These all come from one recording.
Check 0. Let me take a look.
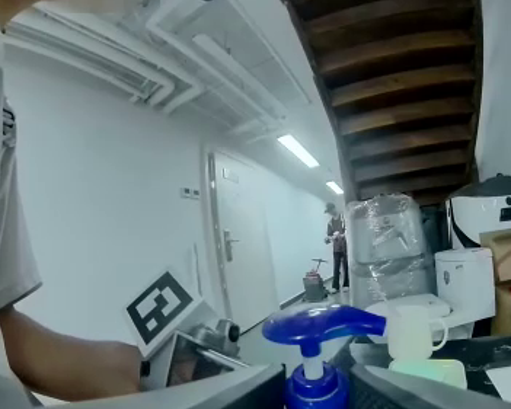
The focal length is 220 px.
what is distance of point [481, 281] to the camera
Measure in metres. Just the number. 0.58
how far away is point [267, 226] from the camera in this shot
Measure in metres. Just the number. 2.99
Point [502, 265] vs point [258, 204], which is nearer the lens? point [502, 265]
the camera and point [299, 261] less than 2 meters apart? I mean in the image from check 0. No.
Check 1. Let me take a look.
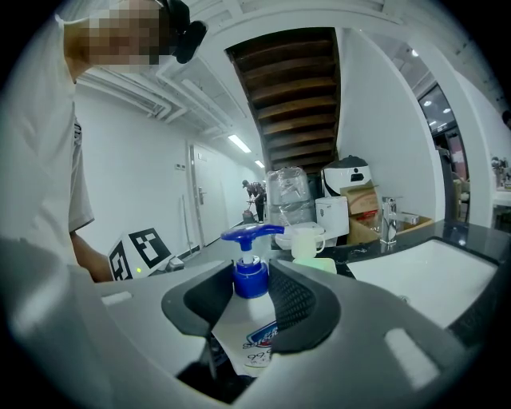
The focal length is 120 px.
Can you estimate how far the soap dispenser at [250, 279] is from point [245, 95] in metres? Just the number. 1.83
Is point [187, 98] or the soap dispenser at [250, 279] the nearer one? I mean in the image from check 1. soap dispenser at [250, 279]
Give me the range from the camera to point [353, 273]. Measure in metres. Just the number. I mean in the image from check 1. 0.24
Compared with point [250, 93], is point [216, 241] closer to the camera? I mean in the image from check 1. No.
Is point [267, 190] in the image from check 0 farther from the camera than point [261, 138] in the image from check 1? Yes.
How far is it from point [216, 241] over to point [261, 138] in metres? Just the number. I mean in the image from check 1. 2.08
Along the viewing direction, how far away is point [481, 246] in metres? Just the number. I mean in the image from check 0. 0.76
